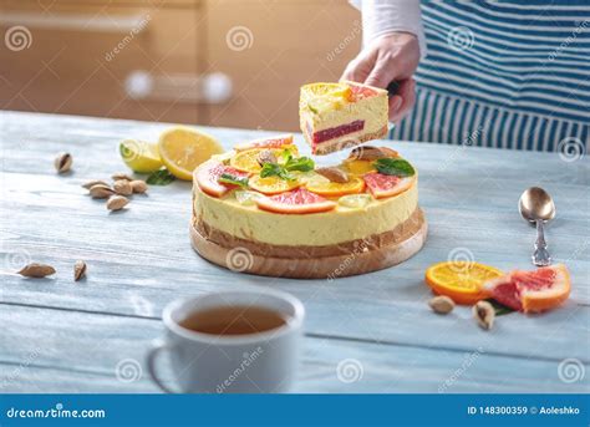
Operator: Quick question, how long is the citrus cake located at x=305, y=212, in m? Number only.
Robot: 0.2
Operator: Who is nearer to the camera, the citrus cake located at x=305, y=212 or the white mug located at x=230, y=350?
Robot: white mug
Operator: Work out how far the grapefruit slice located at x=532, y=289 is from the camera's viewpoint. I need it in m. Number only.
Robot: 1.2
